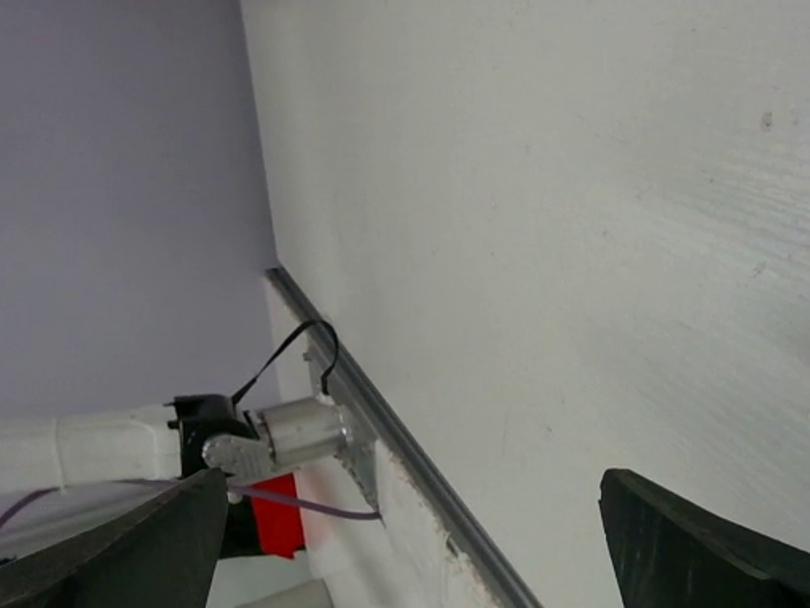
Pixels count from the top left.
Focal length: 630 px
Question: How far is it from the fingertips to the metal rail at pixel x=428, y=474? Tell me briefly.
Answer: roughly 32.8 centimetres

